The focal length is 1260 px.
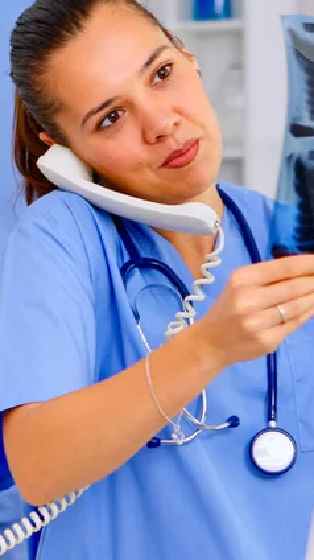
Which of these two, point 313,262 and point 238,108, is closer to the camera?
point 313,262

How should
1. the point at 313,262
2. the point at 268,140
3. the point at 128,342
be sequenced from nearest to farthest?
the point at 313,262, the point at 128,342, the point at 268,140

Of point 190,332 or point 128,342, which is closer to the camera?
point 190,332

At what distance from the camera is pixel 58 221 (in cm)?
161

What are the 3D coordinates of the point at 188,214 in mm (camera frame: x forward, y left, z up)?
(1544, -38, 80)

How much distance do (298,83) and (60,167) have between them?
1.18ft

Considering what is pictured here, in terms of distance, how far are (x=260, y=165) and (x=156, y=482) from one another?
284cm

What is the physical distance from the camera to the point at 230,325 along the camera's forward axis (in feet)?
4.33

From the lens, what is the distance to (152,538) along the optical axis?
1578mm

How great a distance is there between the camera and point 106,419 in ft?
4.58

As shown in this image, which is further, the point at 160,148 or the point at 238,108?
the point at 238,108

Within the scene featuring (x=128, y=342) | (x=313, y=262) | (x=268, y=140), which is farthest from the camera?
(x=268, y=140)

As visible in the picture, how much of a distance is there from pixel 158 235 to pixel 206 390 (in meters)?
0.25

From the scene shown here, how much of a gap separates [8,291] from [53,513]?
0.92 ft

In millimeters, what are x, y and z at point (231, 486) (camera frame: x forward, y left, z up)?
(1593, -94, -261)

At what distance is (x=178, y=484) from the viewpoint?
5.16ft

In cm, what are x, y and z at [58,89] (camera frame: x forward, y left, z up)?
(170, 13, 26)

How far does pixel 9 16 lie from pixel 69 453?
1.21m

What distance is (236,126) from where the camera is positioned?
4.38 meters

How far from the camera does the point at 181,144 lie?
1.66 metres

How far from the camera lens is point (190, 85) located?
1711mm

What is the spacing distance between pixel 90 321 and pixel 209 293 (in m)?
0.22

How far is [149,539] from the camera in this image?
1579 mm
